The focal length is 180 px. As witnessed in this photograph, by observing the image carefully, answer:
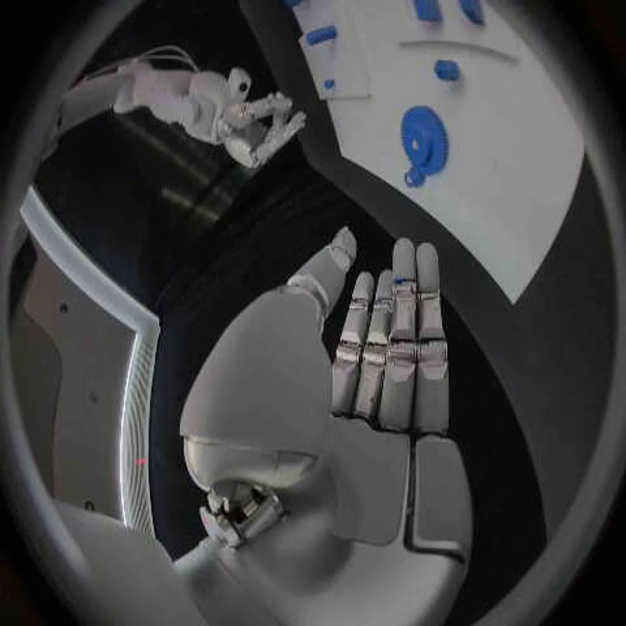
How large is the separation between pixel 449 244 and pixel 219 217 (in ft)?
4.388

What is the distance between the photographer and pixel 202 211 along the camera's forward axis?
1012 mm

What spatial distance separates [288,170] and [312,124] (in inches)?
34.47

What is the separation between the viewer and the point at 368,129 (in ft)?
0.606

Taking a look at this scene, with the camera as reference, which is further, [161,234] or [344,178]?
[161,234]

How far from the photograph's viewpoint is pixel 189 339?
3.708 feet

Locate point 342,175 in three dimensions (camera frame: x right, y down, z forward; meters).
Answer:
(0.062, -0.262, 0.370)

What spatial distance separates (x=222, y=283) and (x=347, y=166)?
3.679 feet

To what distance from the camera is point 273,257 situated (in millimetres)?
1041

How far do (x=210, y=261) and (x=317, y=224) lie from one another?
3.070 ft

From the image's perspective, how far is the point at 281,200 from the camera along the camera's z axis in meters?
1.187

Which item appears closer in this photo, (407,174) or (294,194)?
(407,174)

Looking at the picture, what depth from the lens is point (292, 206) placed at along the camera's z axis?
1.140m

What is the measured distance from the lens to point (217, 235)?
1180 millimetres

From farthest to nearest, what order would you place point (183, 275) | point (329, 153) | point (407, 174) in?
point (183, 275)
point (329, 153)
point (407, 174)

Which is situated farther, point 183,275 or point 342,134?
point 183,275

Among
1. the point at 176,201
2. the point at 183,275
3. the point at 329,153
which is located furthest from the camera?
the point at 183,275

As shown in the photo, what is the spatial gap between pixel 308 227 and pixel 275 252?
23.0cm

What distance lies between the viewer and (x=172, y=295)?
135.3 cm

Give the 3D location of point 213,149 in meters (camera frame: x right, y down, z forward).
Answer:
(-0.600, -0.772, 0.773)

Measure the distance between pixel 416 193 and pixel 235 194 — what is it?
1204 mm

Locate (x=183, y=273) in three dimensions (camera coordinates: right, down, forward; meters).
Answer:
(-1.129, -0.280, 1.259)

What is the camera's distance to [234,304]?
3.420 ft
